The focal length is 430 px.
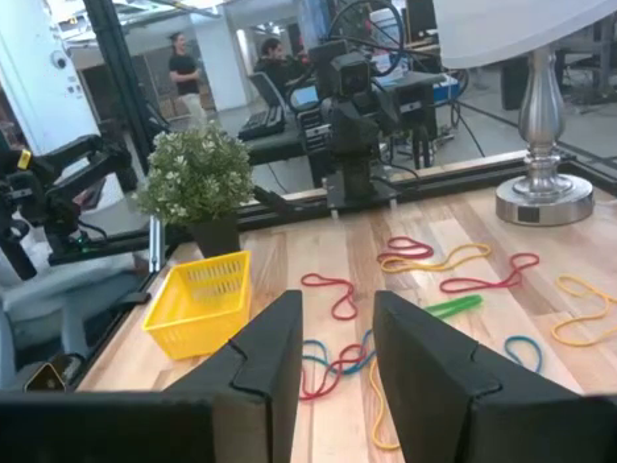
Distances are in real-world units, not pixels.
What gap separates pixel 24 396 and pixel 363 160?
29.65 inches

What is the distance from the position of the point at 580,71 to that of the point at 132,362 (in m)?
5.151

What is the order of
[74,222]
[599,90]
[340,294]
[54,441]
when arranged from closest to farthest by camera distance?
[54,441], [340,294], [74,222], [599,90]

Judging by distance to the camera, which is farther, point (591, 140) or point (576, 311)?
point (591, 140)

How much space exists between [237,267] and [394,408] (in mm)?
509

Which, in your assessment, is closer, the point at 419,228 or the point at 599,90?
the point at 419,228

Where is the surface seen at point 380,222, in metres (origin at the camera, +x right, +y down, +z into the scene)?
(0.120, -0.015, 0.722)

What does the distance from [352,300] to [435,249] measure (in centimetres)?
15.4

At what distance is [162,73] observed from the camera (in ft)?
13.437

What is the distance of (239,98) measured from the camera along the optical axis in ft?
13.808

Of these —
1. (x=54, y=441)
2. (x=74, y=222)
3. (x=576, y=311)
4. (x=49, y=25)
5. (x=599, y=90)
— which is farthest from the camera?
(x=599, y=90)

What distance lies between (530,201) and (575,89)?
4.653m

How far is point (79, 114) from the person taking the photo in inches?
139.28

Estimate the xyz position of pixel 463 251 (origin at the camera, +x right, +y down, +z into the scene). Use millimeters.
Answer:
(207, 27, 578)

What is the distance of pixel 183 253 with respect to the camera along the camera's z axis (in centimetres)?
78.0

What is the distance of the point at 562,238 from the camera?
55.9cm

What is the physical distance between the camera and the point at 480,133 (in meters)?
3.624

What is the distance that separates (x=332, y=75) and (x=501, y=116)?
384.1cm

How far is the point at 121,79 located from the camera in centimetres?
75.3

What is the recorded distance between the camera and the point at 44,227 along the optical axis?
819 millimetres

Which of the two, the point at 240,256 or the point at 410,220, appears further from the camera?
the point at 410,220

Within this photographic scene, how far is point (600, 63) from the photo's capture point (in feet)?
13.772

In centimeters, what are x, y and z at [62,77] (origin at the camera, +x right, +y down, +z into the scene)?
(-200.0, -125.3, 341.2)
